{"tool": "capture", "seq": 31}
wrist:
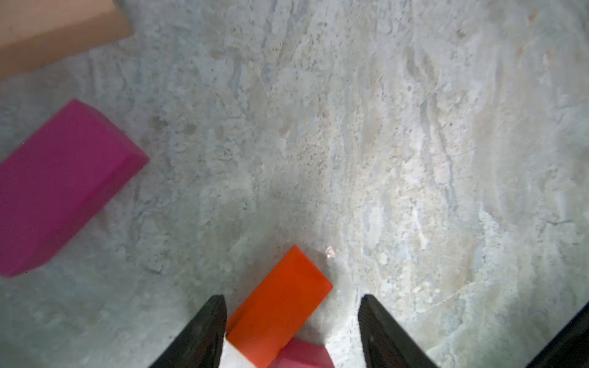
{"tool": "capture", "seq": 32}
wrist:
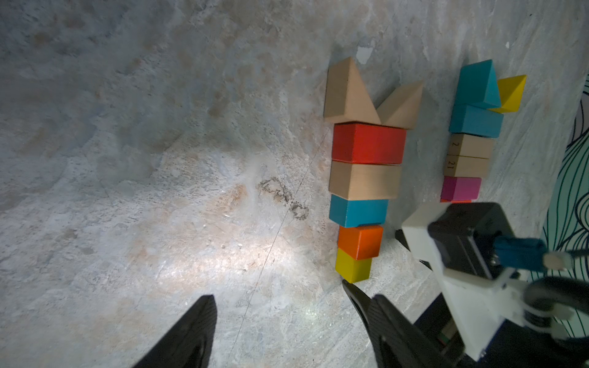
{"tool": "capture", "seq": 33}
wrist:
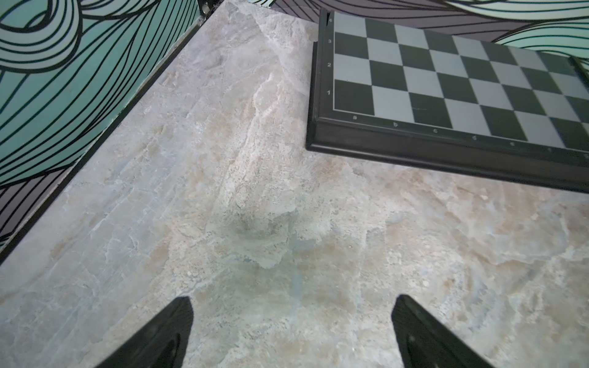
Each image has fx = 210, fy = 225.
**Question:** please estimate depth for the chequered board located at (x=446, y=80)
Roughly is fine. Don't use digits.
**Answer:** Twenty-three centimetres.

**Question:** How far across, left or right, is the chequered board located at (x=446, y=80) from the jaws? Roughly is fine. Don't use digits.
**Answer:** Right by eighteen centimetres.

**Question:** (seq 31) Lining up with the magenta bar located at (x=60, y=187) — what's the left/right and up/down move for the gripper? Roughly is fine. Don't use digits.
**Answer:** Left by eight centimetres, then up by five centimetres.

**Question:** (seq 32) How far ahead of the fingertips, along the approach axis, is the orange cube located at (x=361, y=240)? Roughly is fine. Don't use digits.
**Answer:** Nine centimetres.

